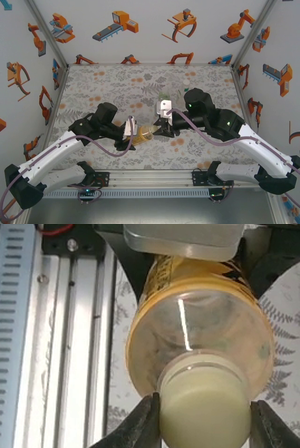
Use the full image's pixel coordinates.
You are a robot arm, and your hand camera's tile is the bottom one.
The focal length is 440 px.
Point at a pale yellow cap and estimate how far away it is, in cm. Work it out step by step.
Position in the image: (202, 414)
Edge pixels: (161, 406), (250, 406)
Apparent span = 250 − 161 = 89 px
Real span ≈ 2.9 cm
Distance = focal length × real span ÷ apparent span = 440 × 2.9 ÷ 89 = 14.3 cm
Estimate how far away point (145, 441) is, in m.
0.10
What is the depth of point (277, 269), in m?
0.24
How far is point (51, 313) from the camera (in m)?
0.48
